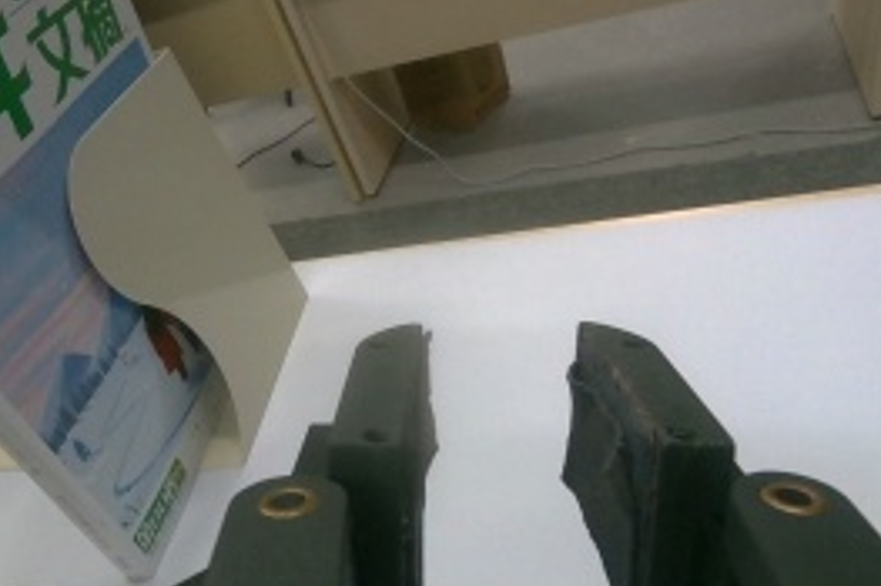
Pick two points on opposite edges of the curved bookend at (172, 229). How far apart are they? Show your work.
Real size ≈ 16.4 cm
Endpoints: (107, 113), (266, 396)
Apparent size = sqrt((266 - 107)^2 + (396 - 113)^2) = 325 px
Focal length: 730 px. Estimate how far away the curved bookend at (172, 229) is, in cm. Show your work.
Depth = focal length * real size / apparent size = 730 * 16.4 / 325 = 36.8 cm
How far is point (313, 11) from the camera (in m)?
1.576
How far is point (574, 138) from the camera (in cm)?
181.3
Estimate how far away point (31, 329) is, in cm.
27.1
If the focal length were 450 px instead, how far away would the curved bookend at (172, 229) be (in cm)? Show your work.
Depth = focal length * real size / apparent size = 450 * 16.4 / 325 = 22.7 cm
